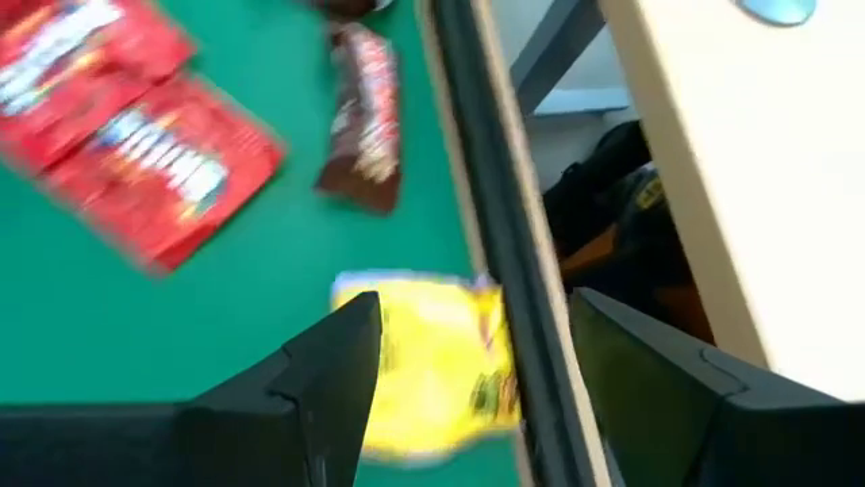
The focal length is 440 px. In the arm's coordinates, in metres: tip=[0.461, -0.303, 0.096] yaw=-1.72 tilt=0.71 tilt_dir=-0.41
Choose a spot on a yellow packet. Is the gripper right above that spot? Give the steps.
Yellow packet: pixel (426, 365)
Where the gripper would land: (416, 344)
Offset right in the image ≈ 0.004 m
Offset up in the image ≈ -0.008 m
Image right, in the arm's axes = (cos(yaw), sin(yaw)) = (cos(-1.72), sin(-1.72)) = (-0.149, -0.989)
Image up, in the arm's axes = (-sin(yaw), cos(yaw)) = (0.989, -0.149)
Move = offset right · image right + offset up · image up = 0.004 · (-0.149, -0.989) + (-0.008) · (0.989, -0.149) = (-0.009, -0.003) m
New position = tip + move = (0.461, -0.303) + (-0.009, -0.003) = (0.452, -0.306) m
Length of the move = √((-0.009)² + (-0.003)²) = 0.009 m
Lined up (within 0.02 m)? 0.009 < 0.02, so yes
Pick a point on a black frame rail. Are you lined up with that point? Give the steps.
Black frame rail: pixel (493, 230)
Where the gripper would land: (416, 344)
Offset right in the image ≈ 0.037 m
Offset up in the image ≈ 0.054 m
Image right, in the arm's axes = (cos(yaw), sin(yaw)) = (cos(-1.72), sin(-1.72)) = (-0.149, -0.989)
Image up, in the arm's axes = (-sin(yaw), cos(yaw)) = (0.989, -0.149)
Move = offset right · image right + offset up · image up = 0.037 · (-0.149, -0.989) + 0.054 · (0.989, -0.149) = (0.048, -0.045) m
New position = tip + move = (0.461, -0.303) + (0.048, -0.045) = (0.509, -0.348) m
Length of the move = √(0.048² + (-0.045)²) = 0.066 m
Lined up (within 0.02 m)? 0.066 ≥ 0.02, so no
